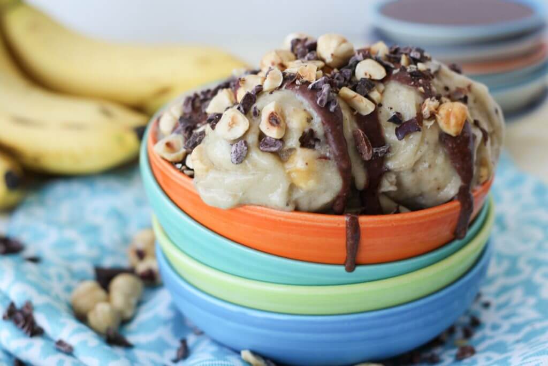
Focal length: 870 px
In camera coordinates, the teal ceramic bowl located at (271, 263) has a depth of 30.4cm.
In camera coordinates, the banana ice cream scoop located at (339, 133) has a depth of 29.4cm.
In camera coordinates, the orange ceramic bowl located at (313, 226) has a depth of 29.6cm.
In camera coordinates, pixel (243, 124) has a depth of 29.4cm.
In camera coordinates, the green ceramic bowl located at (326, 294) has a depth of 30.5cm.
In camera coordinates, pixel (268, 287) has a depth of 30.8cm.
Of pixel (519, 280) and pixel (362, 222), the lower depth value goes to pixel (362, 222).
